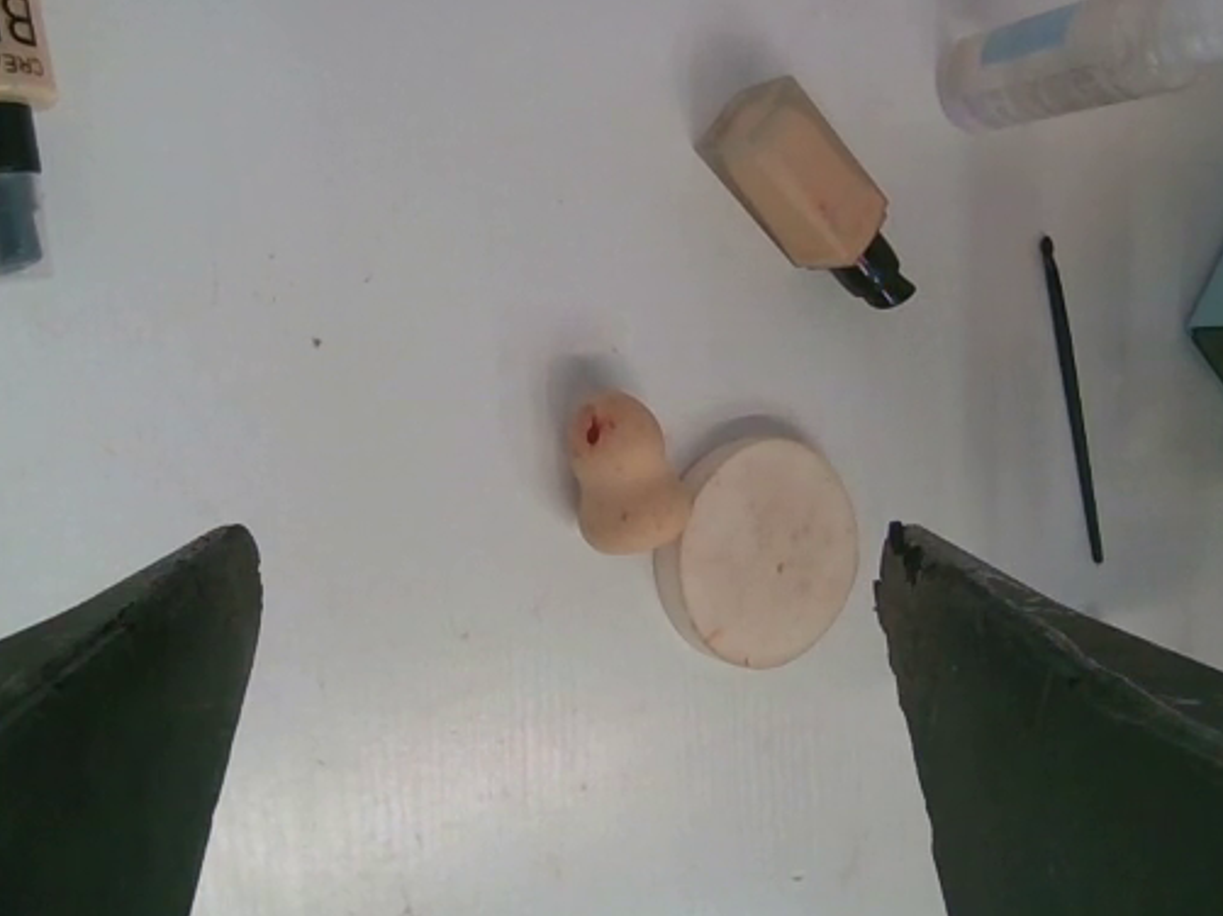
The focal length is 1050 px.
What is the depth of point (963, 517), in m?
0.466
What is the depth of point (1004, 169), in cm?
46.5
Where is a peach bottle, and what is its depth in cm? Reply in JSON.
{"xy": [802, 188], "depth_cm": 37.1}
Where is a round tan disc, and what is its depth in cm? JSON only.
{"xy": [766, 554], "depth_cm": 39.6}
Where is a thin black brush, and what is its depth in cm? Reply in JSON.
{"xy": [1070, 400], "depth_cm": 49.6}
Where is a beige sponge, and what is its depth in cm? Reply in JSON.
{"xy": [620, 481], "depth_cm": 34.1}
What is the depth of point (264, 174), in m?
0.308
